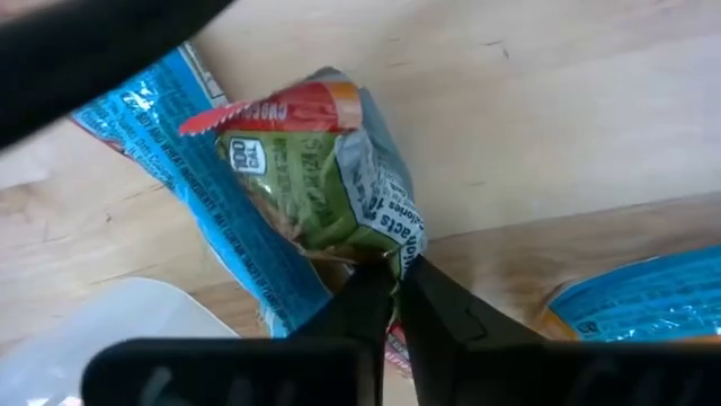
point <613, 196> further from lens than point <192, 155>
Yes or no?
yes
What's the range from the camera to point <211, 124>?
7.6 centimetres
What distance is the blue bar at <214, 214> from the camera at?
8.9 centimetres
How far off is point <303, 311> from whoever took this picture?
10.1 centimetres
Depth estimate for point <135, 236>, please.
12.3 centimetres
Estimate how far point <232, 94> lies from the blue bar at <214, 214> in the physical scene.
3.6 centimetres
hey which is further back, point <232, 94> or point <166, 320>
point <166, 320>
